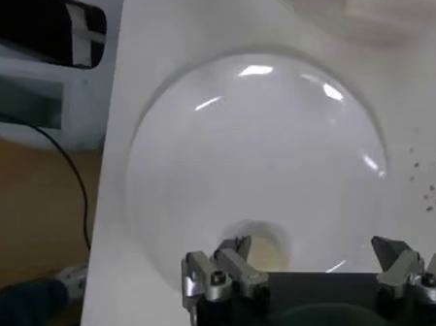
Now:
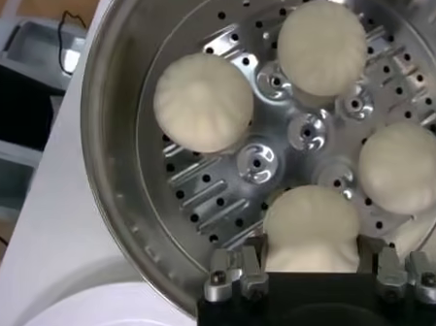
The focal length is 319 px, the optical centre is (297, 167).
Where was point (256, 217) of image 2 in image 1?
out of view
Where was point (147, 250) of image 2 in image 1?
out of view
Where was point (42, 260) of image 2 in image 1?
[151, 59]
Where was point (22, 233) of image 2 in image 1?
[127, 35]
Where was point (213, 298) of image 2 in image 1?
on the gripper
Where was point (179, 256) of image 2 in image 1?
out of view
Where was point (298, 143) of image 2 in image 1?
out of view
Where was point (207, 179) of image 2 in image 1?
out of view
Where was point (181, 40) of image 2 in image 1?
out of view
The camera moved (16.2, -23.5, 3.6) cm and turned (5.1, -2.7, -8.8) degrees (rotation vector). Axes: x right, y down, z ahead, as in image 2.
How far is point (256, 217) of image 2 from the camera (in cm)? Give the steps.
In image 1: out of view, so can't triangulate
Depth ~ 27.1 cm
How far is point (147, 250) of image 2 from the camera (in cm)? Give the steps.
In image 1: out of view, so can't triangulate
Depth ~ 20.2 cm
